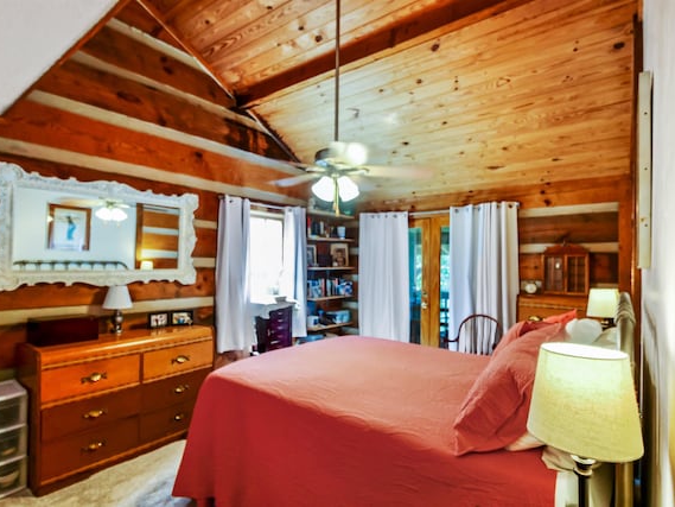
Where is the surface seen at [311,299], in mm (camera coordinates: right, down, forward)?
(-336, 599, 4914)

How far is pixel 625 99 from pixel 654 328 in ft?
7.83

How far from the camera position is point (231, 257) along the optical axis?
3.94m

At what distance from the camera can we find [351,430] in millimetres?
1678

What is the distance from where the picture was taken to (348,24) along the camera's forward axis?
297 centimetres

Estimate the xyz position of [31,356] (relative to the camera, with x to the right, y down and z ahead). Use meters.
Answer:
(-2.00, 0.68, 2.53)

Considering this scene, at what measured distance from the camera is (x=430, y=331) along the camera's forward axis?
4.79 m

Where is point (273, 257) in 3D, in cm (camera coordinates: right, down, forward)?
(-76, 4, 454)

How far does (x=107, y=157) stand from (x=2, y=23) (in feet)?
5.05

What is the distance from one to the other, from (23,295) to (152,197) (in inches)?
46.8

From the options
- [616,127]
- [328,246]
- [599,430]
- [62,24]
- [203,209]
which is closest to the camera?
[599,430]

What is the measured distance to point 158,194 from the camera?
136 inches

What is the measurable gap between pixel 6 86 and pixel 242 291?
2.43 meters

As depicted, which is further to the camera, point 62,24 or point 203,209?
point 203,209

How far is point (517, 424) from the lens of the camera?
1.42 meters

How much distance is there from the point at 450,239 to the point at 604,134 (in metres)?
1.81

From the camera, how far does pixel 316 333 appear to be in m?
5.12

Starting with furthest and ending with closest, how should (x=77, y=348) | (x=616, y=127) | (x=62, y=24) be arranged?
(x=616, y=127), (x=77, y=348), (x=62, y=24)

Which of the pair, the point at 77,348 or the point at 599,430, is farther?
the point at 77,348

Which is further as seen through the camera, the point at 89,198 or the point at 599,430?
the point at 89,198

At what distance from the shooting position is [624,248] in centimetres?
342

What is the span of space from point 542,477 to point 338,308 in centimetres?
430

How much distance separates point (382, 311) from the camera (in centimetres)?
505
